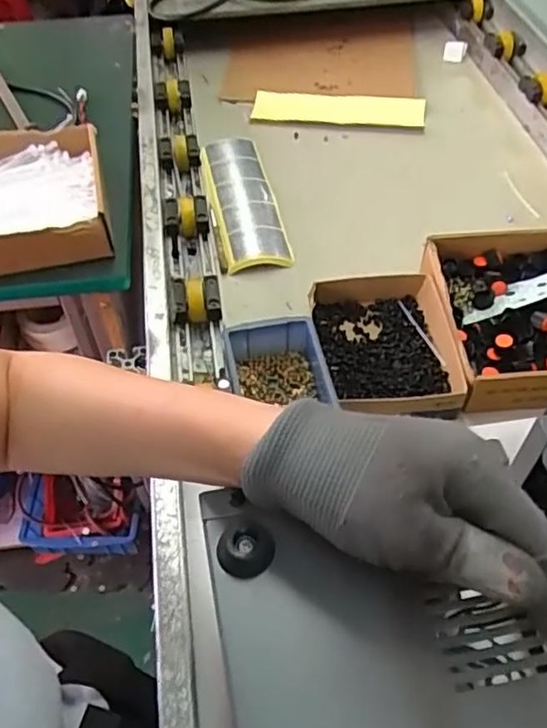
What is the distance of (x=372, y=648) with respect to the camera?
0.258m

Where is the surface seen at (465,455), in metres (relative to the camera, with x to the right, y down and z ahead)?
(0.071, 0.034, 0.222)

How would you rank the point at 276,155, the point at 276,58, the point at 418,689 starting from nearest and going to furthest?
1. the point at 418,689
2. the point at 276,155
3. the point at 276,58

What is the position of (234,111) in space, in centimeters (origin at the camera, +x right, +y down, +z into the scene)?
(-6.5, -42.3, 103.7)

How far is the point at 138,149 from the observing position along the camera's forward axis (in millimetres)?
813

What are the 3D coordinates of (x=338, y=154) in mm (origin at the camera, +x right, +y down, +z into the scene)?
(106, -341, 1003)

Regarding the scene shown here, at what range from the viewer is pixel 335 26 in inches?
44.84

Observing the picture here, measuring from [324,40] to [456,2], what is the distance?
262 millimetres

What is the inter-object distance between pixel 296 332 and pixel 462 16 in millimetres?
875

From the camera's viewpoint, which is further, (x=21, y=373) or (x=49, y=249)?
(x=49, y=249)

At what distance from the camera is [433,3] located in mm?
1178

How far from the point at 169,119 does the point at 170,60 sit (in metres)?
0.218

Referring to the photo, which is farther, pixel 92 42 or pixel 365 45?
pixel 365 45

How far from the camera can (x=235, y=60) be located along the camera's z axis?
1109 mm

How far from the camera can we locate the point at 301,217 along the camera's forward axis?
105.0cm

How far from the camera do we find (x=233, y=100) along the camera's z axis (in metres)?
1.029

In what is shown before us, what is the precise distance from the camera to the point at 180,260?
73.3cm

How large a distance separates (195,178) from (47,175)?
0.204 metres

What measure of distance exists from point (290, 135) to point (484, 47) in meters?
0.439

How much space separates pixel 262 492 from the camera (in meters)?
0.245

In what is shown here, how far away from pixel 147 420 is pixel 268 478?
3.57 inches

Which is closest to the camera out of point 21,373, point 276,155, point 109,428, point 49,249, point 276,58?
point 109,428

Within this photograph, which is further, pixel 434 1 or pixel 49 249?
pixel 434 1
